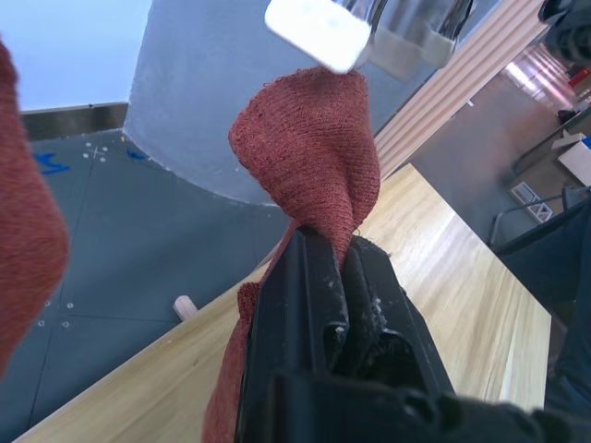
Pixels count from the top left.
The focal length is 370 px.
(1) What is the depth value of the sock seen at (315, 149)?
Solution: About 3.3 inches from the camera.
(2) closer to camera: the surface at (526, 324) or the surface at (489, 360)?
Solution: The nearer one is the surface at (489, 360).
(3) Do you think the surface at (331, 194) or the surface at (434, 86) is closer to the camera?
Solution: Should be the surface at (331, 194).
